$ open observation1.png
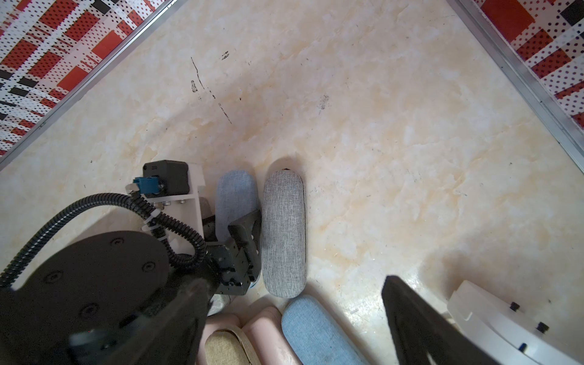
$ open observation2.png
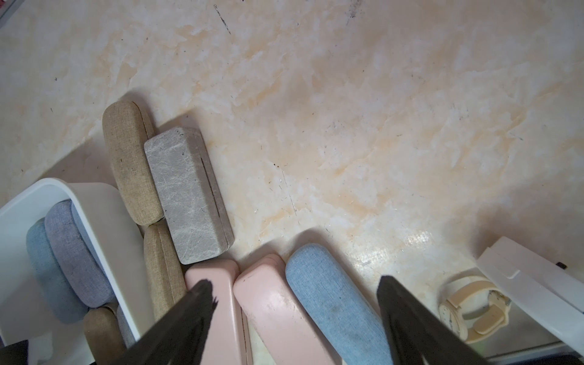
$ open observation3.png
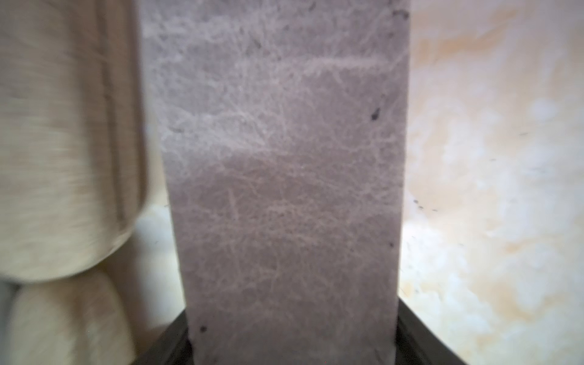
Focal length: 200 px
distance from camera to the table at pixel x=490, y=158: 13.3 centimetres.
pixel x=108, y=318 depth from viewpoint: 9.3 centimetres.
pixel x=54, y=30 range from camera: 7.0 centimetres.
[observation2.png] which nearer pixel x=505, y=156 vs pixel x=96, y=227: Pixel x=505, y=156.
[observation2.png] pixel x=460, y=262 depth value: 23.0 centimetres.
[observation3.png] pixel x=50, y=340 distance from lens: 8.4 centimetres.
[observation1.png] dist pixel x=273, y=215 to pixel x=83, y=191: 41.9 centimetres.
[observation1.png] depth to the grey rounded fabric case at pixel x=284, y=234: 27.8 centimetres.
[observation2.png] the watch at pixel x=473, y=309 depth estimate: 23.1 centimetres.
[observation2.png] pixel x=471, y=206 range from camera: 22.5 centimetres.
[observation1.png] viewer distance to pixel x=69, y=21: 37.7 centimetres.
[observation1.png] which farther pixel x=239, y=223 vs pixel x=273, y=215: Pixel x=273, y=215.
